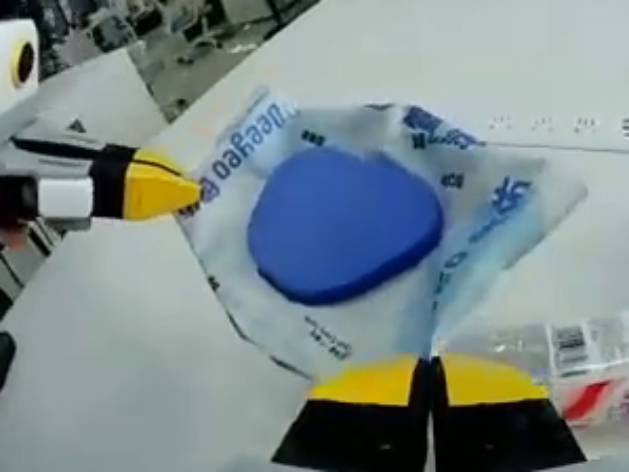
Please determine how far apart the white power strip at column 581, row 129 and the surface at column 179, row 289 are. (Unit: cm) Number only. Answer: 42.2
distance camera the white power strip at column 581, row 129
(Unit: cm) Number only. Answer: 34.9
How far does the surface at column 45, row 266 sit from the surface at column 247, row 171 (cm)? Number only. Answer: 54.3
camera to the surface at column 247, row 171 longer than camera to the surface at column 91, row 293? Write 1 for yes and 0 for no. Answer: 0
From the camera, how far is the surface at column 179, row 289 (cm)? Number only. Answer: 44.2
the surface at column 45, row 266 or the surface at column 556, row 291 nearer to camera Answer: surface at column 556, row 291
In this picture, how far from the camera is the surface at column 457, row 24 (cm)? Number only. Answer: 60.3
